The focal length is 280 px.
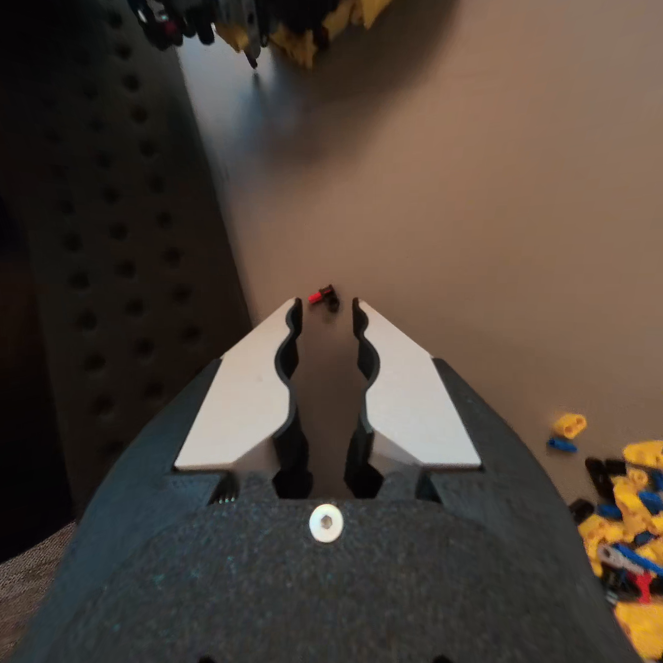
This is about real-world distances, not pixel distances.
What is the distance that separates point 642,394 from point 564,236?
0.355ft

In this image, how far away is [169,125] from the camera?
16.1 centimetres

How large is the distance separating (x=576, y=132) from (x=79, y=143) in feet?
1.035

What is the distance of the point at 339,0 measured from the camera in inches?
6.74

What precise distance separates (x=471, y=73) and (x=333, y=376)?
23.4cm

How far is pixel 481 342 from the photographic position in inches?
6.69

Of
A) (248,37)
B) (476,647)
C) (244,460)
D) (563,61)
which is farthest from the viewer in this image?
(563,61)

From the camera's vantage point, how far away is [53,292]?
0.467ft

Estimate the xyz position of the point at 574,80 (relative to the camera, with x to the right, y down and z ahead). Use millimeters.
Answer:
(175, -181, 201)

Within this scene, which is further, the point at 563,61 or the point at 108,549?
the point at 563,61

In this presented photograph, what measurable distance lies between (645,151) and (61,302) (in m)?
0.378

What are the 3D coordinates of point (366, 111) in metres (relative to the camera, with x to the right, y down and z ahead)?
(0.024, -0.150, 0.189)

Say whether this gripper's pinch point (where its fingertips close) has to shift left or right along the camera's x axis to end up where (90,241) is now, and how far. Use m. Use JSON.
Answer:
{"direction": "left", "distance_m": 0.126}

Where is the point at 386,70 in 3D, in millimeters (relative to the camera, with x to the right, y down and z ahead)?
(39, -183, 195)

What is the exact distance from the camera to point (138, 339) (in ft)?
0.462

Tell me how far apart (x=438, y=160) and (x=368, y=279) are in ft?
0.316

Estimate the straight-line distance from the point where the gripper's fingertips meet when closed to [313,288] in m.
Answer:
0.023

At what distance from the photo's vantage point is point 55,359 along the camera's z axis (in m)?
0.138

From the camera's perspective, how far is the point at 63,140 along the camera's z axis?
0.153 meters

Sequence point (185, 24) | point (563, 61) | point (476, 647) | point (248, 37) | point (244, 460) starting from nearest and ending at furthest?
point (476, 647) < point (244, 460) < point (185, 24) < point (248, 37) < point (563, 61)

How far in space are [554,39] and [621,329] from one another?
218 millimetres

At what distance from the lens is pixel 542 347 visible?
0.561ft

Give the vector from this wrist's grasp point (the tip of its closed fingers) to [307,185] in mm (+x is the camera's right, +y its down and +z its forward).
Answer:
(-15, -79, 27)

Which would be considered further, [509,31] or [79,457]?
[509,31]

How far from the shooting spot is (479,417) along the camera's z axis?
0.074 m

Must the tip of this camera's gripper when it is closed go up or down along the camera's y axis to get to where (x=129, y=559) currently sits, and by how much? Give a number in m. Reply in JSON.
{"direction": "down", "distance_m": 0.052}
